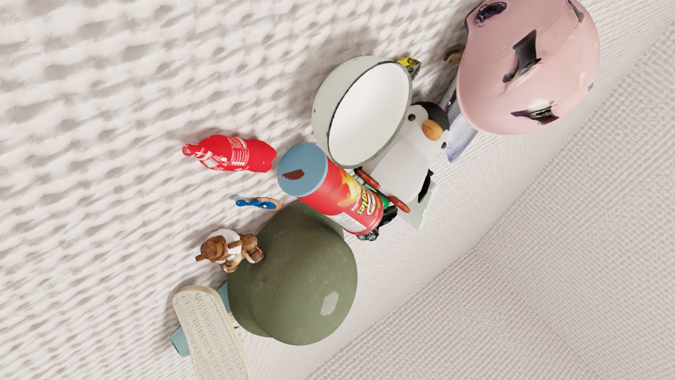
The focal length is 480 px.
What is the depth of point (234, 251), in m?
0.71
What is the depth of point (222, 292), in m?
0.92
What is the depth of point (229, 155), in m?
0.56
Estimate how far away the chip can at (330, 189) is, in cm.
77.4
